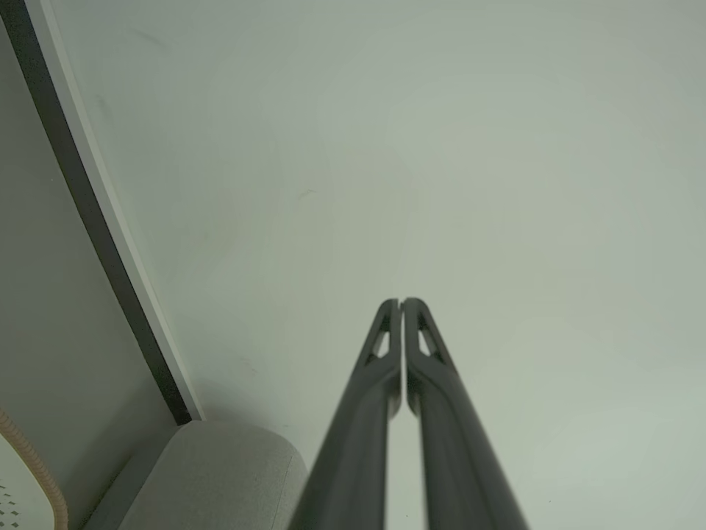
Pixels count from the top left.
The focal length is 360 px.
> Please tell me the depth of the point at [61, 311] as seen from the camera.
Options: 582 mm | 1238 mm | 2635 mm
582 mm
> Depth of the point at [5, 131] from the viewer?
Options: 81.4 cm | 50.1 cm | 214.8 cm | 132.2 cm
50.1 cm
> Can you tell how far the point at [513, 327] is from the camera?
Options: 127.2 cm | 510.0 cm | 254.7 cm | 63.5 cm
63.5 cm
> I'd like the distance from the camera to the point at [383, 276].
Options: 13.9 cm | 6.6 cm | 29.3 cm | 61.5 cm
61.5 cm
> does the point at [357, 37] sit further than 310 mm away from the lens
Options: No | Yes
Yes
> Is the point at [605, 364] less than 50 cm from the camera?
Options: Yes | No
No
